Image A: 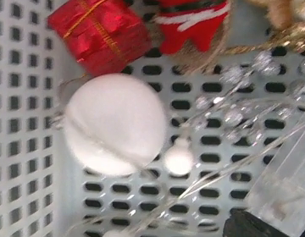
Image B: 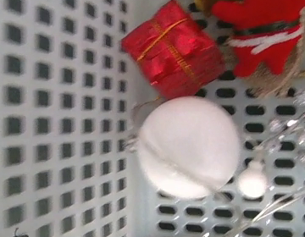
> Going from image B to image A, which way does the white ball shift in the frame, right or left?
left
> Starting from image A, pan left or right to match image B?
left
